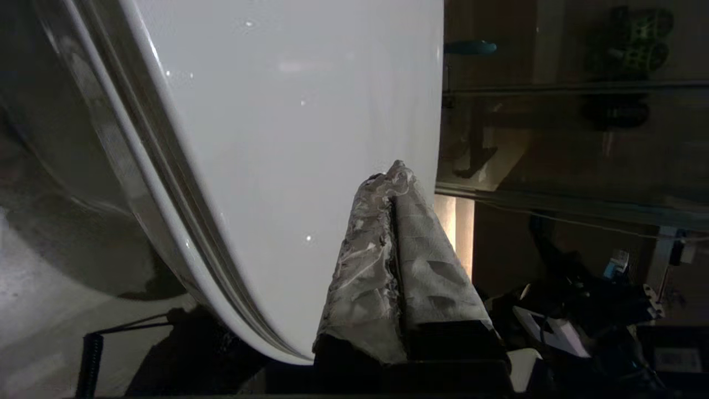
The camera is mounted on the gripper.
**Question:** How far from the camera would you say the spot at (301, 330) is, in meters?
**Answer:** Roughly 0.326m.

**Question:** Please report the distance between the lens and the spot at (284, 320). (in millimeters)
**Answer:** Around 307mm.

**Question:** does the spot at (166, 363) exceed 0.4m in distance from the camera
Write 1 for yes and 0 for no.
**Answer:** 1

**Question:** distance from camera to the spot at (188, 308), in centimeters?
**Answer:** It's about 72.5cm away.

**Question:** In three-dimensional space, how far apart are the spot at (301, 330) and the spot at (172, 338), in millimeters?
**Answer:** 502mm

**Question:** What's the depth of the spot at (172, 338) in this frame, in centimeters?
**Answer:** 69.4cm, roughly.

